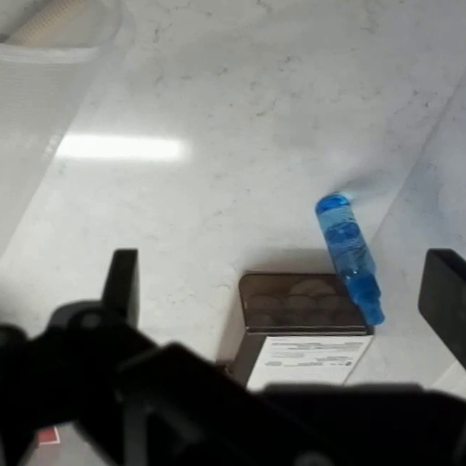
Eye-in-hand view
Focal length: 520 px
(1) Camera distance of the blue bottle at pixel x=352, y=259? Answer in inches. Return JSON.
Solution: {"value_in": 16.9}
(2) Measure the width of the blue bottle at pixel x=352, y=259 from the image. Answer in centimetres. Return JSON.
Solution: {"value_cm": 3.1}
